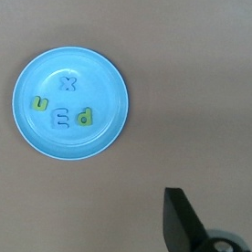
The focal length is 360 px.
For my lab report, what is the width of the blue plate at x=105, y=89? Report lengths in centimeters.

roughly 20.1 centimeters

